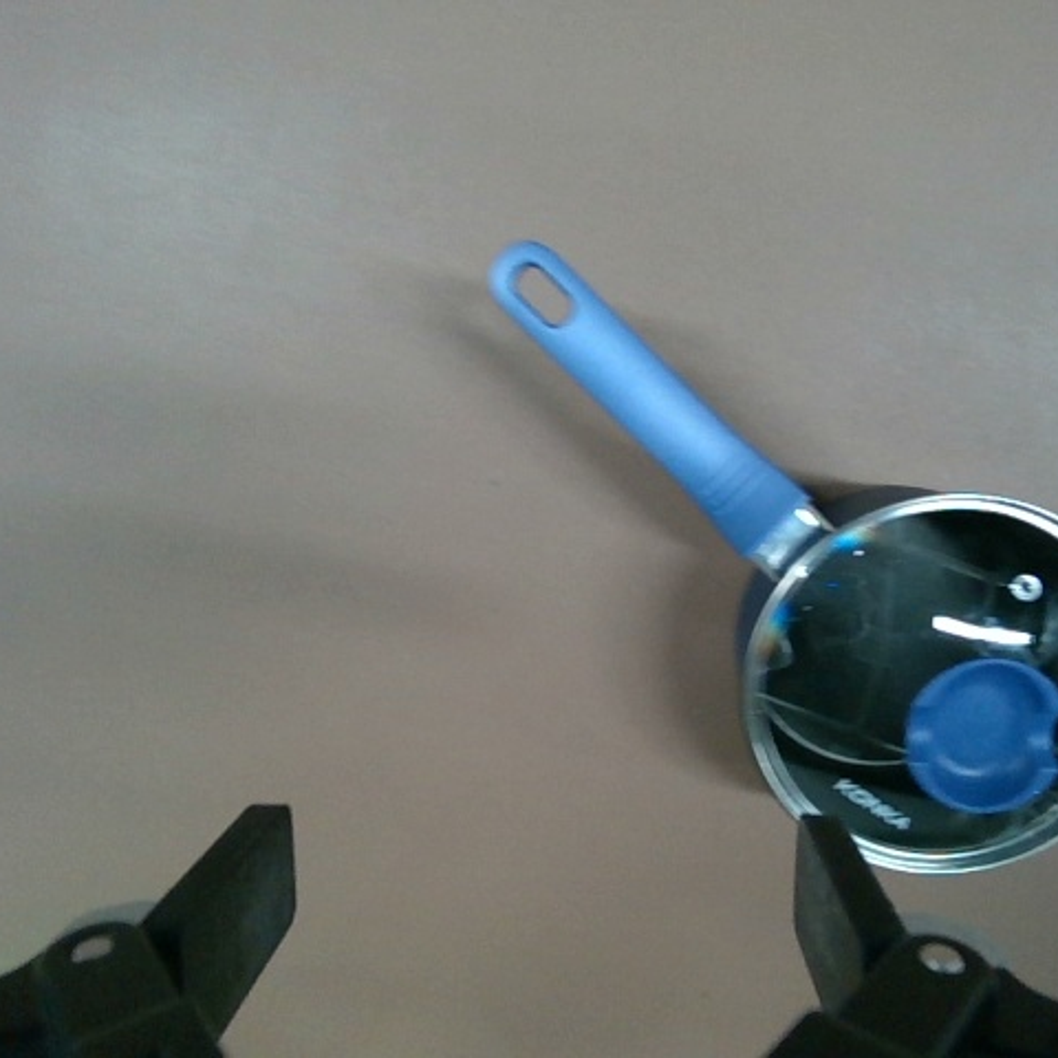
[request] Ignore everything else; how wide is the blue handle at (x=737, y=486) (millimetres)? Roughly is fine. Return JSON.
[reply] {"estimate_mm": 27}
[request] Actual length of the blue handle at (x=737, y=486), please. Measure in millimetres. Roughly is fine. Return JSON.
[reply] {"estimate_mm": 155}
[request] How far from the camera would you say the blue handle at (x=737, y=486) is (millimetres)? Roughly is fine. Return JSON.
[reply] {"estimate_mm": 347}
